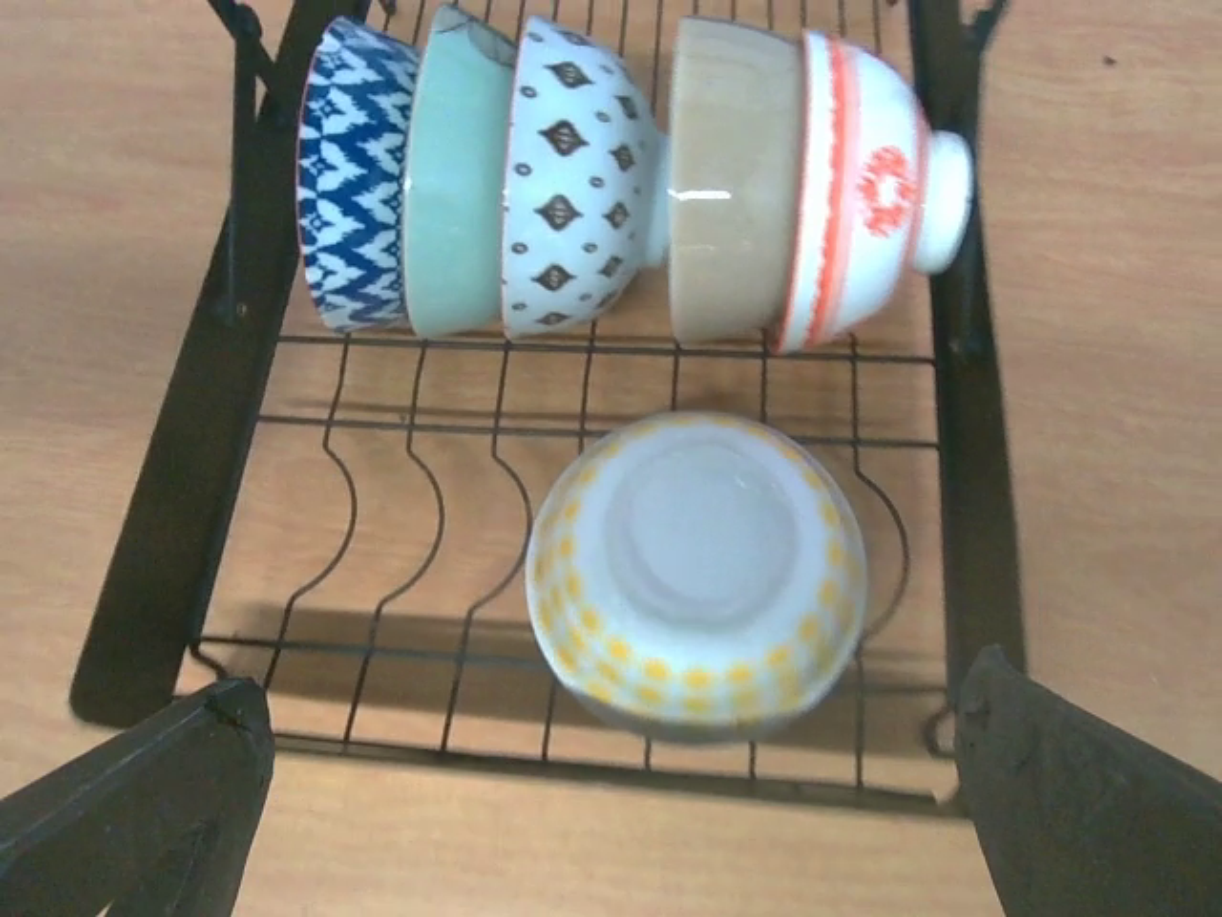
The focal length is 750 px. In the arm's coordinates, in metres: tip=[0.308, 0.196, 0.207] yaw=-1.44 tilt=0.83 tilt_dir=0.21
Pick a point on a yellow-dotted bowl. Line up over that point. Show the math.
Yellow-dotted bowl: pixel (697, 553)
Where the gripper would land: (655, 737)
Error right in the picture: about 0.016 m
Error up in the picture: about 0.051 m
Picture right, in the arm's axes = (cos(yaw), sin(yaw)) = (cos(-1.44), sin(-1.44)) = (0.130, -0.991)
Picture up, in the arm's axes = (-sin(yaw), cos(yaw)) = (0.991, 0.130)
Move = error right * picture right + error up * picture up = 0.016 * (0.130, -0.991) + 0.051 * (0.991, 0.130) = (0.053, -0.009) m
Goal = tip + move = (0.308, 0.196) + (0.053, -0.009) = (0.361, 0.187) m
Length of the move = sqrt(0.053^2 + (-0.009)^2) = 0.054 m
Lined up before moving (within 0.02 m)? 0.054 >= 0.02, so no
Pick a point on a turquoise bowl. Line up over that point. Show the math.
Turquoise bowl: pixel (461, 115)
Where the gripper would land: (655, 737)
Error right in the picture: about -0.053 m
Error up in the picture: about 0.182 m
Picture right, in the arm's axes = (cos(yaw), sin(yaw)) = (cos(-1.44), sin(-1.44)) = (0.130, -0.991)
Picture up, in the arm's axes = (-sin(yaw), cos(yaw)) = (0.991, 0.130)
Move = error right * picture right + error up * picture up = -0.053 * (0.130, -0.991) + 0.182 * (0.991, 0.130) = (0.173, 0.076) m
Goal = tip + move = (0.308, 0.196) + (0.173, 0.076) = (0.481, 0.272) m
Length of the move = sqrt(0.173^2 + 0.076^2) = 0.189 m
Lined up before moving (within 0.02 m)? 0.189 >= 0.02, so no
